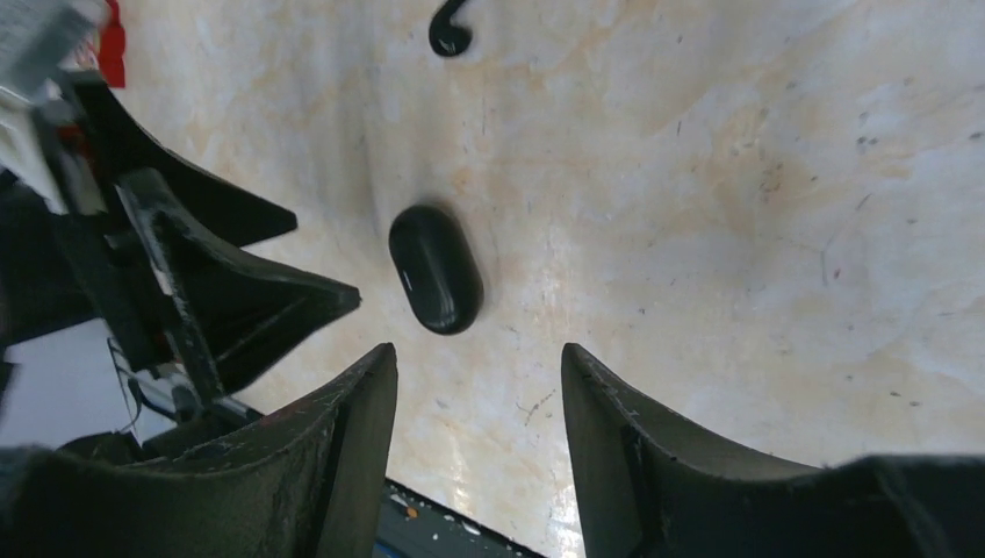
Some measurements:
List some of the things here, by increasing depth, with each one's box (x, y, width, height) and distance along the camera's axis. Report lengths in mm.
1. black curved object: [429, 0, 44, 57], 212 mm
2. black oblong object: [389, 205, 94, 130], 241 mm

